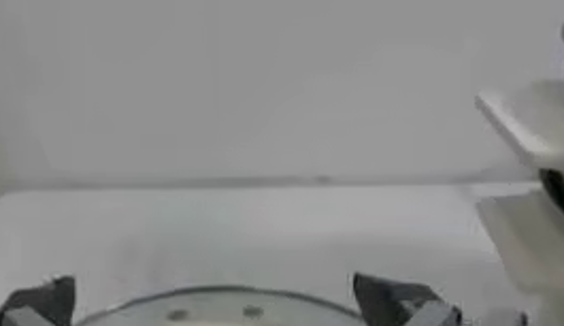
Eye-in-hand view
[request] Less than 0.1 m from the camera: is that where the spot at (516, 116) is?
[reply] No
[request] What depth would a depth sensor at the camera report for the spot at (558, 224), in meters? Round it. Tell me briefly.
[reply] The depth is 0.35 m.
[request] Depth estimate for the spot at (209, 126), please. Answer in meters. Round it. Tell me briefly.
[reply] Looks like 0.70 m.
